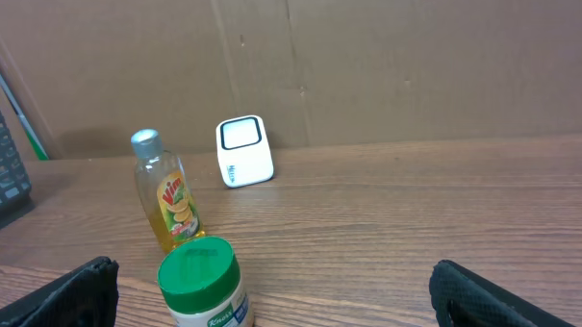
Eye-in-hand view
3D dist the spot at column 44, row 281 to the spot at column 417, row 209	49.9 cm
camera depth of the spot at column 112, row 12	63.9 cm
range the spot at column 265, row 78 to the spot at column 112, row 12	36.2 cm
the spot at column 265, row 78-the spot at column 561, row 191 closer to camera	The spot at column 561, row 191
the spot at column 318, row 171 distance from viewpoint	54.9 cm
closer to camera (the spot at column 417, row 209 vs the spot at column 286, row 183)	The spot at column 417, row 209
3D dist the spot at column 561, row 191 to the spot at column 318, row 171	32.8 cm
